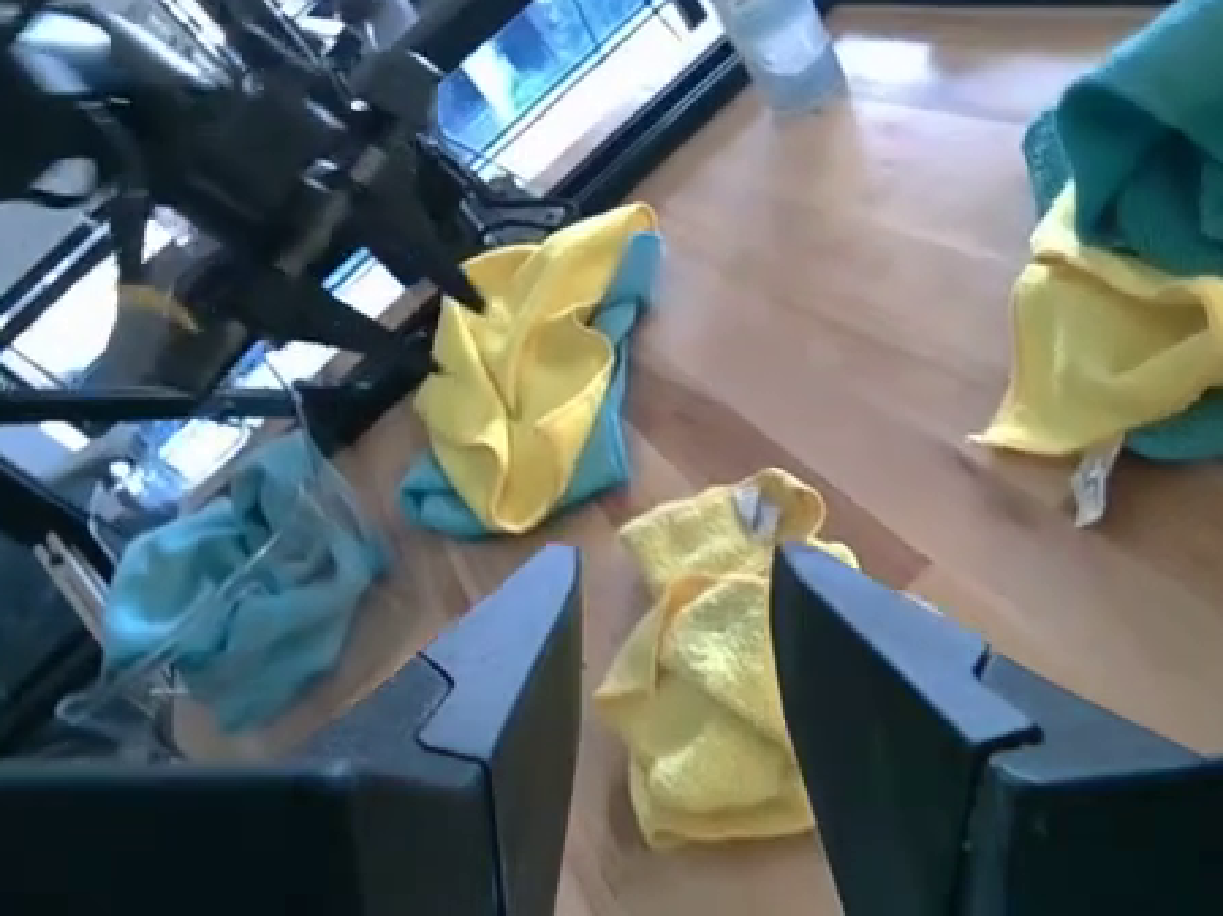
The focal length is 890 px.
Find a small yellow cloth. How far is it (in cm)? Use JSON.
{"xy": [688, 699], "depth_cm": 32.3}
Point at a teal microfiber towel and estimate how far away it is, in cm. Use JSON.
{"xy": [254, 645], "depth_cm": 50.0}
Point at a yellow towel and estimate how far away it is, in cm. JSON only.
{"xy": [509, 403], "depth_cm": 54.3}
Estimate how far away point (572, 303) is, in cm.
56.2
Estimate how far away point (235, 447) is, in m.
0.705
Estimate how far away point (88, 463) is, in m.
0.664
